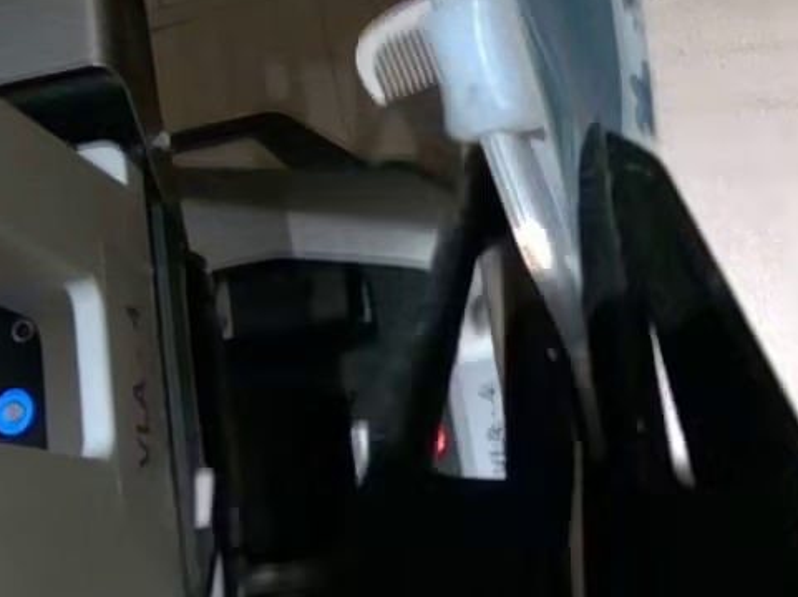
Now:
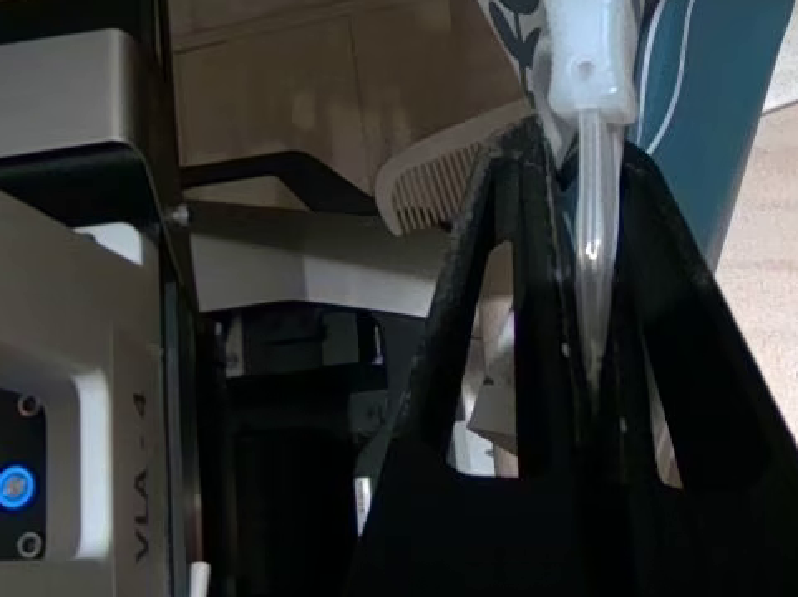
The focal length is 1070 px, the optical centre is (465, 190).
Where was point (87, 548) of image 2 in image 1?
[90, 448]
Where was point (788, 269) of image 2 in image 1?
[765, 107]
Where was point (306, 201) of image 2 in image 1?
[285, 160]
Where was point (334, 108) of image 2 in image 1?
[306, 70]
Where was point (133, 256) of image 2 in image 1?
[119, 175]
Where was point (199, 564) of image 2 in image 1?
[203, 475]
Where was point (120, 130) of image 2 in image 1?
[98, 55]
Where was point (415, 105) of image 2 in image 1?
hidden
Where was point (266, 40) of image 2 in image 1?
[234, 13]
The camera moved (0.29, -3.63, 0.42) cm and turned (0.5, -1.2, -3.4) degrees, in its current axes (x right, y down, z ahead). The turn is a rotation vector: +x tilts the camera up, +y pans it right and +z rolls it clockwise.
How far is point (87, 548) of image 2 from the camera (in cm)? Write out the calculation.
In image 1: (90, 448)
Lens distortion: small
Corrected for the turn = (90, 448) rotated by (-0.5, 1.2, 3.4) degrees = (99, 434)
Shift in y = 434 - 548 = -114 px
Pixels from centre = 434 - 190 = 244 px
Depth = (focal length * move down - pixels from centre * move ahead) / shift = (1070 * (-3.63) - 244 * 0.42) / (-114) = (-3884.1 - 102.48) / (-114) = -3986.58 / (-114) = 35.0 cm
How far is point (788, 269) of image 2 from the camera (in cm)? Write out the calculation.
In image 1: (765, 107)
Lens distortion: small
Corrected for the turn = (765, 107) rotated by (-0.5, 1.2, 3.4) degrees = (793, 135)
Shift in y = 135 - 269 = -134 px
Pixels from centre = 135 - 190 = -55 px
Depth = (focal length * move down - pixels from centre * move ahead) / shift = (1070 * (-3.63) - (-55) * 0.42) / (-134) = (-3884.1 - (-23.1)) / (-134) = -3861 / (-134) = 28.8 cm
